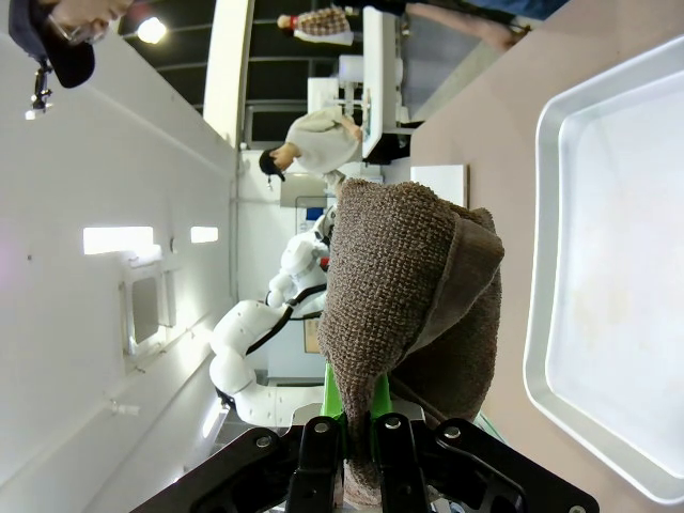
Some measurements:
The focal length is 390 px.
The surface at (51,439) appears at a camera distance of 152.0 cm.
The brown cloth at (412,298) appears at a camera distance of 11.4 cm.
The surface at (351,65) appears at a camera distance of 453.9 cm.
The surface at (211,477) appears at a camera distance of 8.6 cm.
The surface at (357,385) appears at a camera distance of 11.6 cm.
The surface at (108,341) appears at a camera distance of 227.5 cm.
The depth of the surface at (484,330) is 15.7 cm.
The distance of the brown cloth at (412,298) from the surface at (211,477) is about 7.5 cm.
